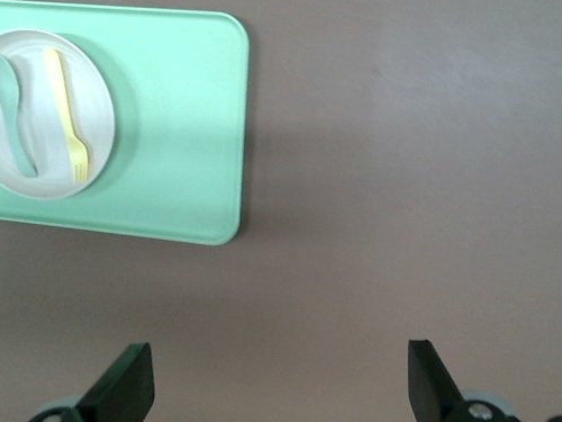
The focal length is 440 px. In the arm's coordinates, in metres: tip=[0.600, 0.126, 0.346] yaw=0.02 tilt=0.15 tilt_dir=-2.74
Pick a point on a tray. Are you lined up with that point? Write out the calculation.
Tray: pixel (170, 64)
Spot straight below the gripper: (340, 189)
Offset right in the image: about -0.194 m
Offset up in the image: about 0.144 m
Image right, in the arm's axes = (cos(yaw), sin(yaw)) = (cos(0.02), sin(0.02)) = (1.000, 0.020)
Image up, in the arm's axes = (-sin(yaw), cos(yaw)) = (-0.020, 1.000)
Move = offset right * image right + offset up * image up = -0.194 * (1.000, 0.020) + 0.144 * (-0.020, 1.000) = (-0.197, 0.140) m
New position = tip + move = (0.600, 0.126) + (-0.197, 0.140) = (0.403, 0.266) m
Distance to move = sqrt((-0.197)^2 + 0.140^2) = 0.242 m
Lined up (within 0.02 m)? 0.242 >= 0.02, so no
